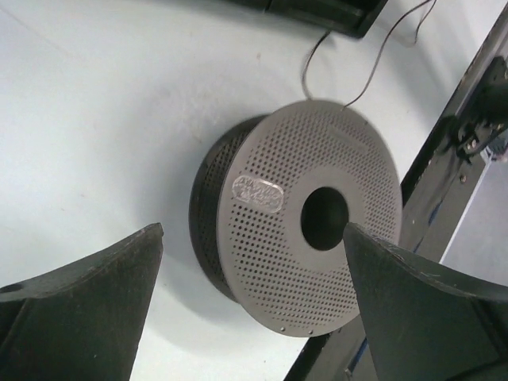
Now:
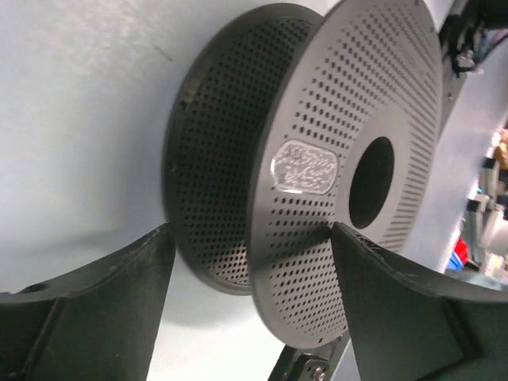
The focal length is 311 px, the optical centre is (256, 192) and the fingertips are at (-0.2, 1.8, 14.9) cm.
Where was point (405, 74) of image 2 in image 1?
[342, 148]
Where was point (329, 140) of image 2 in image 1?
[274, 180]
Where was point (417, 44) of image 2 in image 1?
[350, 131]
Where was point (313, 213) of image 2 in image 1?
[264, 221]
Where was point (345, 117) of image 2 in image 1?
[286, 168]
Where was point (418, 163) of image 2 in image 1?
[379, 214]
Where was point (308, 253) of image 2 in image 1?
[262, 248]
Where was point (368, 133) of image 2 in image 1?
[312, 182]
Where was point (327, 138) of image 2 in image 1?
[271, 178]
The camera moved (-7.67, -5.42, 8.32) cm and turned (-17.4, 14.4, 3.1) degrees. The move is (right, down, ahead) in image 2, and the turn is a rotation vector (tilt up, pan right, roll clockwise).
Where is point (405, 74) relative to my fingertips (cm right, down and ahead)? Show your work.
Match in image 1: (342, 148)
Lens distortion: small
Without the rotation = (342, 148) rotated by (17.4, -14.4, -3.1) degrees = (260, 44)
Disparity in x = 260 - 405 = -145 px
Pixels from centre = 260 - 256 = 4 px
Depth = (focal length * move right - pixels from centre * move ahead) / disparity = (311 * (-7.67) - 4 * 8.32) / (-145) = (-2385.37 - 33.28) / (-145) = -2418.65 / (-145) = 16.7 cm
Right of the camera = (x - centre x) * depth / focal length = (405 - 256) * 16.7 / 311 = 8.0 cm
Down from the camera = (y - centre y) * depth / focal length = (74 - 192) * 16.7 / 311 = -6.3 cm
Offset = (right, down, depth) - fingertips = (8.0, -6.3, 16.7) - (-0.2, 1.8, 14.9) = (8.2, -8.1, 1.8) cm
If I closed now, would that point be between the fingertips? no
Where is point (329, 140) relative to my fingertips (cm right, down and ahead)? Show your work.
Match in image 1: (274, 180)
Lens distortion: small
Without the rotation = (274, 180) rotated by (17.4, -14.4, -3.1) degrees = (190, 81)
Disparity in x = 190 - 329 = -139 px
Pixels from centre = 190 - 256 = -66 px
Depth = (focal length * move right - pixels from centre * move ahead) / disparity = (311 * (-7.67) - (-66) * 8.32) / (-139) = (-2385.37 - (-549.12)) / (-139) = -1836.25 / (-139) = 13.2 cm
Right of the camera = (x - centre x) * depth / focal length = (329 - 256) * 13.2 / 311 = 3.1 cm
Down from the camera = (y - centre y) * depth / focal length = (140 - 192) * 13.2 / 311 = -2.2 cm
Offset = (right, down, depth) - fingertips = (3.1, -2.2, 13.2) - (-0.2, 1.8, 14.9) = (3.3, -4.0, -1.7) cm
If I closed now, would that point be between the fingertips? no
